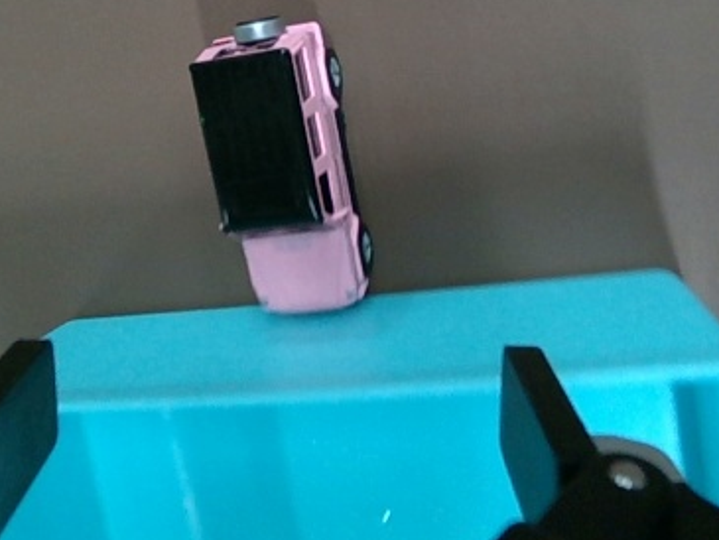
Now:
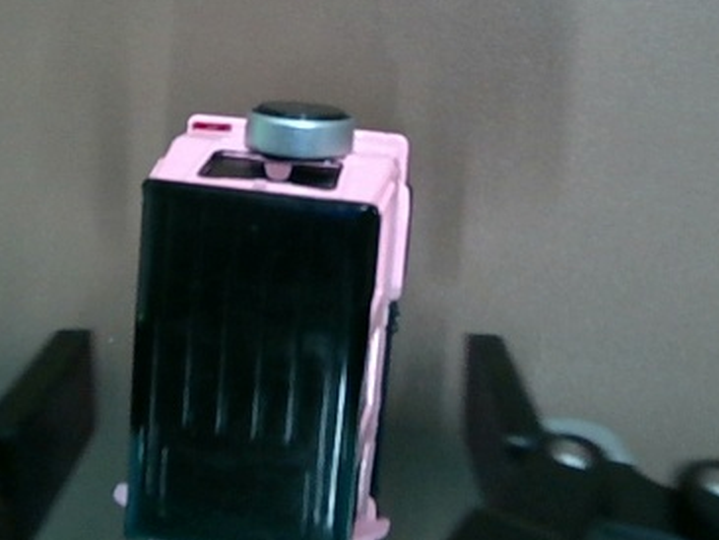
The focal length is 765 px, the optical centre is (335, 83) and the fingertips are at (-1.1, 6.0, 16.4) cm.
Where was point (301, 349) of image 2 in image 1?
[273, 121]
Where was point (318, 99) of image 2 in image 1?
[268, 14]
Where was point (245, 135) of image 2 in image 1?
[235, 39]
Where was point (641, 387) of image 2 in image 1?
[479, 123]
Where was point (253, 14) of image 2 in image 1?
out of view
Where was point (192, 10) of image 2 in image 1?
out of view
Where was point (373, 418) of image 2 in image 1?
[331, 158]
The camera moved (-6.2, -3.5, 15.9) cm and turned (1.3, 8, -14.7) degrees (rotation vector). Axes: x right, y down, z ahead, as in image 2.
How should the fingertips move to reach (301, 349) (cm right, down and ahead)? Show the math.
Same point in image 1: (273, 121)
Lens distortion: small
Corrected for the turn = (273, 121) rotated by (-1.3, -8, 14.7) degrees = (154, 108)
Parallax in y = 108 − 349 = -241 px
Pixels from centre = 108 − 83 = 25 px
Depth = (focal length × move down − pixels from centre × move ahead) / parallax = (765 × (-3.5) − 25 × 15.9) / (-241) = (-2677.5 − 397.5) / (-241) = -3075 / (-241) = 12.8 cm
Right of the camera = (x − centre x) × depth / focal length = (301 − 335) × 12.8 / 765 = -0.6 cm
Down from the camera = (y − centre y) × depth / focal length = (349 − 83) × 12.8 / 765 = 4.5 cm
From the fingertips = (right, down, depth) − fingertips = (-0.6, 4.5, 12.8) − (-1.1, 6.0, 16.4) = (0.5, -1.5, -3.6) cm
Between the fingers? no
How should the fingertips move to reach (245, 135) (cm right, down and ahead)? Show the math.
Same point in image 1: (235, 39)
Lens distortion: small
Corrected for the turn = (235, 39) rotated by (-1.3, -8, 14.7) degrees = (138, 17)
Parallax in y = 17 − 135 = -118 px
Pixels from centre = 17 − 83 = -66 px
Depth = (focal length × move down − pixels from centre × move ahead) / parallax = (765 × (-3.5) − (-66) × 15.9) / (-118) = (-2677.5 − (-1049.4)) / (-118) = -1628.1 / (-118) = 13.8 cm
Right of the camera = (x − centre x) × depth / focal length = (245 − 335) × 13.8 / 765 = -1.6 cm
Down from the camera = (y − centre y) × depth / focal length = (135 − 83) × 13.8 / 765 = 0.9 cm
From the fingertips = (right, down, depth) − fingertips = (-1.6, 0.9, 13.8) − (-1.1, 6.0, 16.4) = (-0.5, -5.1, -2.6) cm
Between the fingers? no
